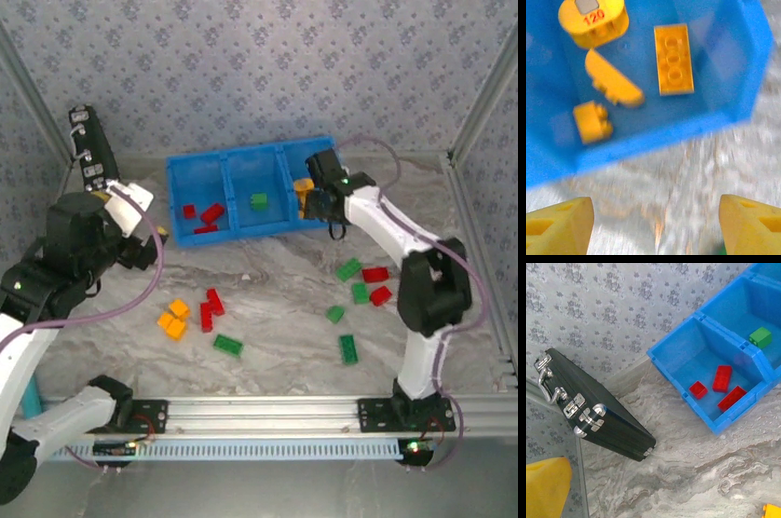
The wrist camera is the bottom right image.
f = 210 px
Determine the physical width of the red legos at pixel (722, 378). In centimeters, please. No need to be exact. approx. 4 cm
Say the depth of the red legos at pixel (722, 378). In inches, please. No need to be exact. approx. 19 in
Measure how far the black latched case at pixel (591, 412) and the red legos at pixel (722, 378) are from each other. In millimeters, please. approx. 298 mm
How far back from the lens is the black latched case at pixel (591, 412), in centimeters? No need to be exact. approx. 33 cm
